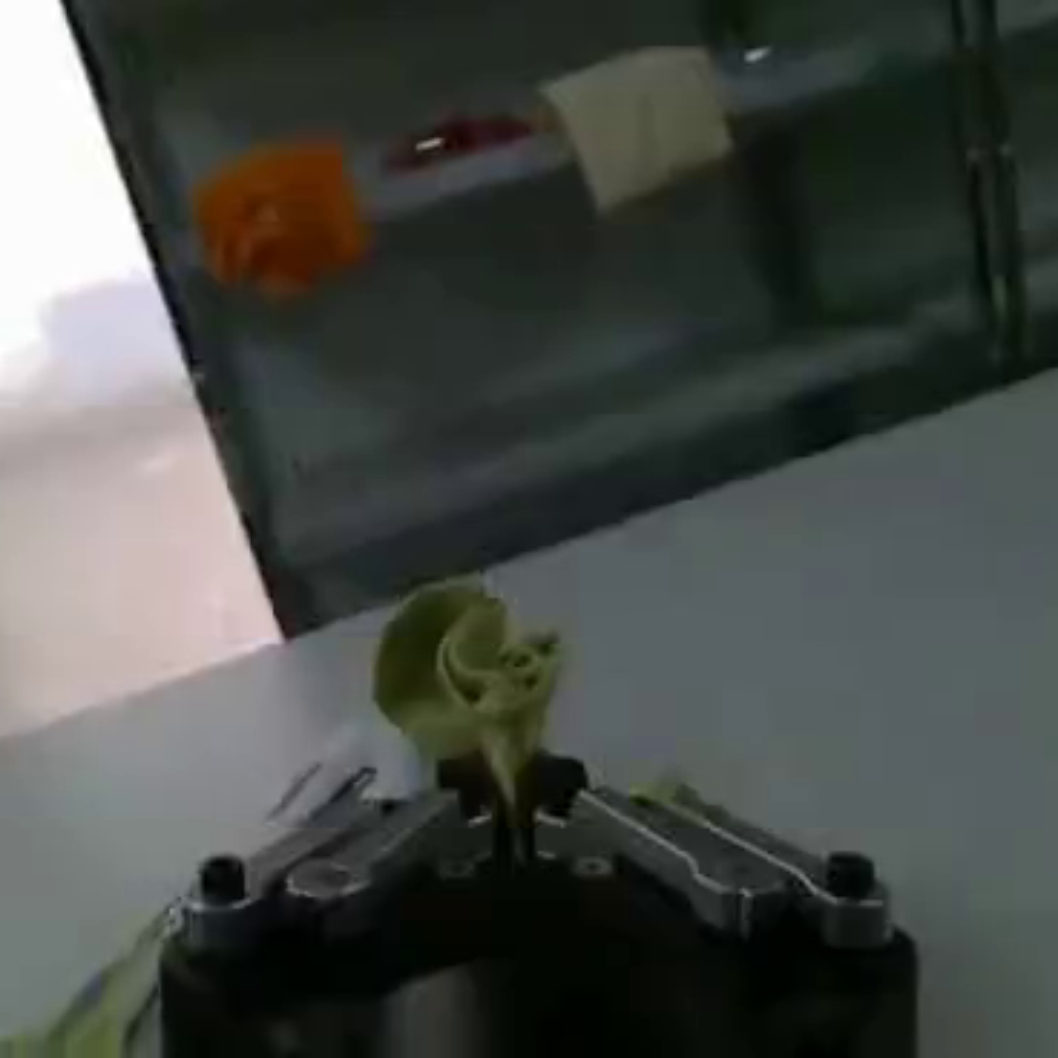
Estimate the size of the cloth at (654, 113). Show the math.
Actual size ≈ 19.8 cm
Opposite edges: (573, 149), (718, 85)
Size in pixels = √((718 − 573)² + (149 − 85)²) = 158 px
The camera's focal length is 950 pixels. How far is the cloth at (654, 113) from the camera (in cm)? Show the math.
Depth = focal length × actual size / size in pixels = 950 × 19.8 / 158 = 119.1 cm
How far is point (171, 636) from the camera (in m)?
1.746
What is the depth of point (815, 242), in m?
1.527
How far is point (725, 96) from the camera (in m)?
1.162
